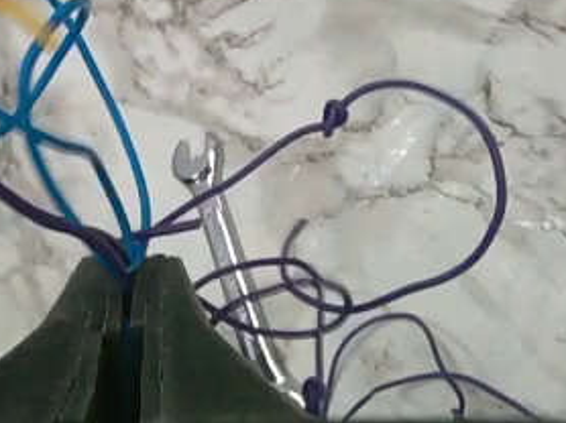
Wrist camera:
Estimate depth: the point at [532, 373].
26.5 cm
Camera distance of the point at [141, 306]?
11.3 cm
Can you tell how far the point at [206, 210] is from the camera?
34.8 cm
Can you estimate how far the point at [395, 3] is from the point at [532, 373]?
15.8 cm
Any idea how far the point at [402, 218] is from the point at [369, 167]?
2.6 cm
Estimate the distance from the camera to the point at [369, 167].
31.8 cm
